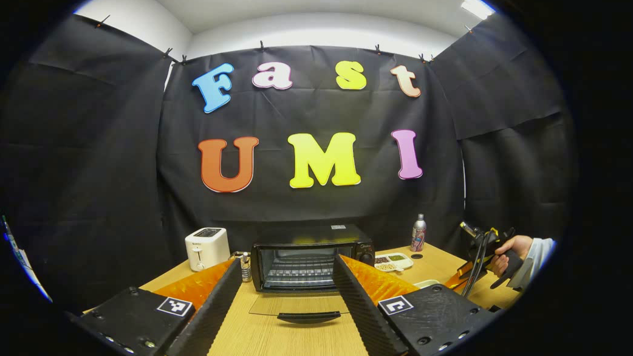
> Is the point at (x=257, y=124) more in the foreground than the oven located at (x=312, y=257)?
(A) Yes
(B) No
(B) No
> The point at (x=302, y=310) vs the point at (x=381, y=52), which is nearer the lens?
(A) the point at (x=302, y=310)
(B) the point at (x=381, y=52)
(A) the point at (x=302, y=310)
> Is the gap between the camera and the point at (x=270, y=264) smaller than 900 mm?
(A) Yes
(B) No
(A) Yes
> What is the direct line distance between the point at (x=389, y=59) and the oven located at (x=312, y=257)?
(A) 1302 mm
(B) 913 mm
(A) 1302 mm
